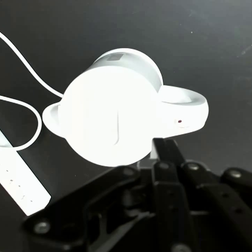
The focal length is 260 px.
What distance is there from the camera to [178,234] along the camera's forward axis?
7.5 centimetres

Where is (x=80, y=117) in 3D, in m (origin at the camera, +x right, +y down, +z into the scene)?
(-0.053, -0.010, 0.297)

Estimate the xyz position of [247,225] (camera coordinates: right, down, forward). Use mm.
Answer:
(38, 31, 81)

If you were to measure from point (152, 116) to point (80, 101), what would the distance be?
0.272 ft

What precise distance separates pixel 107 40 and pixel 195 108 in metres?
0.22

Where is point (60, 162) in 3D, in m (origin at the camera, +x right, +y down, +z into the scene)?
(-0.137, 0.076, 0.532)

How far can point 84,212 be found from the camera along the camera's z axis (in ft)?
0.30

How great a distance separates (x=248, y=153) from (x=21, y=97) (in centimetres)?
44.4

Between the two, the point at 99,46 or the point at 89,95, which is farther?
the point at 99,46

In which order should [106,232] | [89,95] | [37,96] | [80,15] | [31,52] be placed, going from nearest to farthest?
[106,232]
[89,95]
[80,15]
[31,52]
[37,96]

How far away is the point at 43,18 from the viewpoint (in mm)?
433

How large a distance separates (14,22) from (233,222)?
0.47m

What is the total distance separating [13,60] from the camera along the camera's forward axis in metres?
0.46

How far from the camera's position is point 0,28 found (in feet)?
1.46

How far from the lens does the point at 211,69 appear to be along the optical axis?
1.440ft

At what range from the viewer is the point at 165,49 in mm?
433

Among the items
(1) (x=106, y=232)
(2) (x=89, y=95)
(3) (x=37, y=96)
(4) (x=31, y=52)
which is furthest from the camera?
(3) (x=37, y=96)

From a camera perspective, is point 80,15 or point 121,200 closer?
point 121,200

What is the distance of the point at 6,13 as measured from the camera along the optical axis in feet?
1.43

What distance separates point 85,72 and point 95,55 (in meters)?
0.18

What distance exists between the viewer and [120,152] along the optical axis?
30.6 centimetres

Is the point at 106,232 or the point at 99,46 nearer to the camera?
the point at 106,232

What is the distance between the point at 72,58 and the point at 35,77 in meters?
0.08
